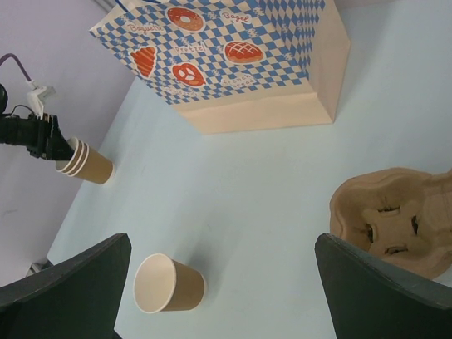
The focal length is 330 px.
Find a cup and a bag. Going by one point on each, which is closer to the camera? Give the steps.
Cup: at (157, 276), depth ~ 50.8 cm
Bag: at (236, 64), depth ~ 42.8 cm
Comparison: 42.8 < 50.8
Closer: bag
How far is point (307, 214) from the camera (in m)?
0.467
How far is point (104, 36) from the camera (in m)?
0.466
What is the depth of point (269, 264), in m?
0.476
